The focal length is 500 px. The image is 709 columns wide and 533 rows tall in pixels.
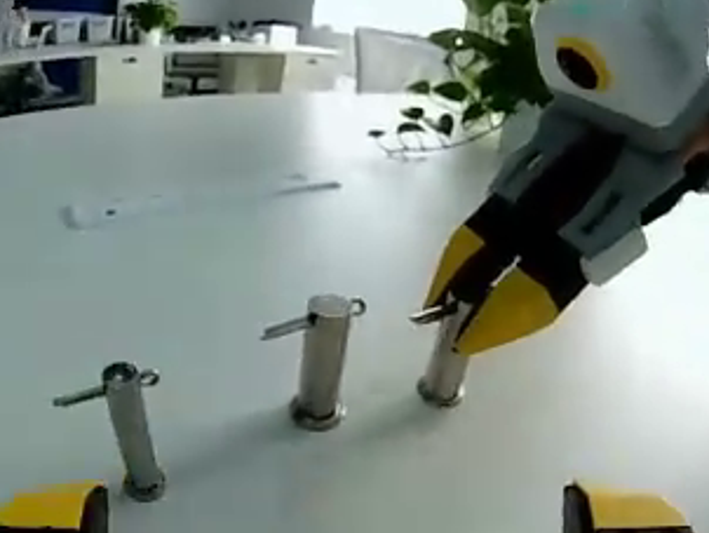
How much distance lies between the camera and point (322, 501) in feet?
0.630

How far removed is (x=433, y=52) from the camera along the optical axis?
1782 millimetres

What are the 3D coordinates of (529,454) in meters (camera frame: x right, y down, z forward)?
(0.090, 0.095, 0.230)

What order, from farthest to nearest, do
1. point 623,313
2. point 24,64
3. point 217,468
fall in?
point 24,64, point 623,313, point 217,468

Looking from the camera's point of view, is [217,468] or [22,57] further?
[22,57]

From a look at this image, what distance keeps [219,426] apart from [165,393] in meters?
0.036

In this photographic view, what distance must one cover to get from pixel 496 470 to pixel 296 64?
10.540 ft

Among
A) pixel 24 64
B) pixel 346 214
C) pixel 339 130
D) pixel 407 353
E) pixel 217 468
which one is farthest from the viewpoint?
pixel 24 64

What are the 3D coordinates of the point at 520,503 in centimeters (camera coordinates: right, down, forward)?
(7.7, 10.8, 20.1)

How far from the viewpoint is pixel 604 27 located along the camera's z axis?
15.7cm

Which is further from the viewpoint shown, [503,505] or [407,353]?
[407,353]

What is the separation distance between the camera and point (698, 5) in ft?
0.455

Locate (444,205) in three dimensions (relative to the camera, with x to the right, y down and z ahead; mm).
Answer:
(102, -68, 549)

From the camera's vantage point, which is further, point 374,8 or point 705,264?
point 374,8

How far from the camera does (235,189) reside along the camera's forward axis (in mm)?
509

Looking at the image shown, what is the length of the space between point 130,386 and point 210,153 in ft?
1.700

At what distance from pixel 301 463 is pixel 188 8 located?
5.554 m

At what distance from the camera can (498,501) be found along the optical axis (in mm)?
202

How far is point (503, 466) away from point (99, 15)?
5.282 m

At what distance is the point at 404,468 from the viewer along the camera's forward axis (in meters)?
0.215

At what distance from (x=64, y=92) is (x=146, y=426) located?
4353 millimetres

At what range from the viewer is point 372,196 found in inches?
21.33

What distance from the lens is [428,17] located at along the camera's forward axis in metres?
3.113
